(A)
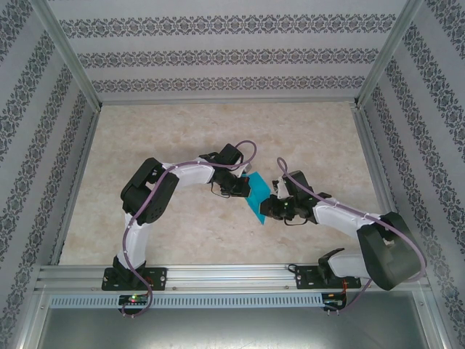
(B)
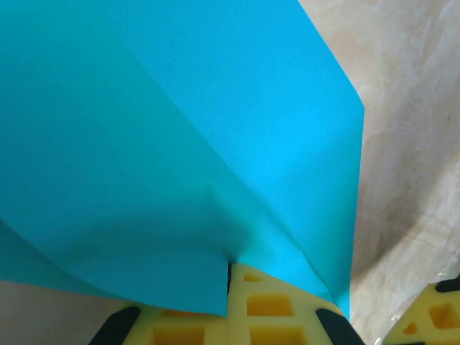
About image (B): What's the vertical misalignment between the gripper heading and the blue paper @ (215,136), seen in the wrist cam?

Move 46 mm up.

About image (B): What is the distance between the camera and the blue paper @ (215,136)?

I'd estimate 80 mm.

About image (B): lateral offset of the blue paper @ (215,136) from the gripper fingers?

Close to 3 mm left.

